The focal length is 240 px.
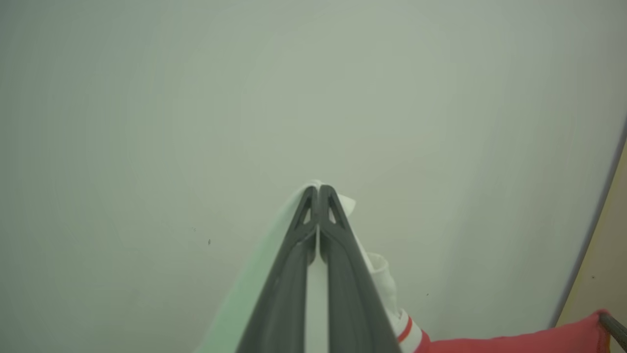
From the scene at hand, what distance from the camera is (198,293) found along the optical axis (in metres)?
0.422

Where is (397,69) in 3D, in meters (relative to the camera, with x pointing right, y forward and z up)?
(0.174, 0.487, 0.247)

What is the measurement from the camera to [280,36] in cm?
39.8

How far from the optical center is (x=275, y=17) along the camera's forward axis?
1.277 ft

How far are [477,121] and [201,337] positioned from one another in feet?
2.571

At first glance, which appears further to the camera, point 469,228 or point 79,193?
point 469,228

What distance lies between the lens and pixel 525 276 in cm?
79.4

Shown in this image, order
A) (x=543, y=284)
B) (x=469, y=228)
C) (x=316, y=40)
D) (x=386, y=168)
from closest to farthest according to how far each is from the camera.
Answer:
(x=316, y=40)
(x=386, y=168)
(x=469, y=228)
(x=543, y=284)

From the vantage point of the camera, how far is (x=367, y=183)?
0.515 meters

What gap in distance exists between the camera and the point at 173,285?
1.328 ft

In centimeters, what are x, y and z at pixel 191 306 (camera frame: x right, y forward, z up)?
(-21.8, 42.1, -21.2)

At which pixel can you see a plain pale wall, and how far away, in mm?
[147,98], 350 mm

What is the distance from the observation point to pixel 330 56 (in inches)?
17.08

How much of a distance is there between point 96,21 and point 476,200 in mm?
858

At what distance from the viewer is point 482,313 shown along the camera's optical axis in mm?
748

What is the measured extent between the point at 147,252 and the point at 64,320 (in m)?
0.161

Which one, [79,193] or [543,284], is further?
[543,284]

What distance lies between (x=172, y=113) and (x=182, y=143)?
49 mm
